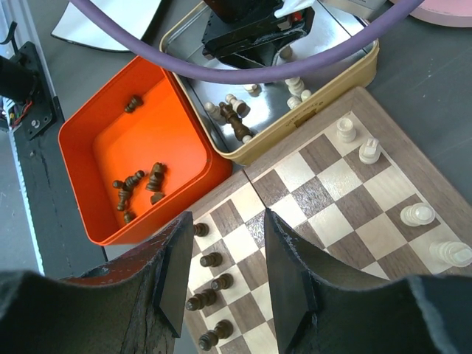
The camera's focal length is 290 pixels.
closer to TCP (the board seen at (343, 203)/the orange tray seen at (107, 143)):
The board.
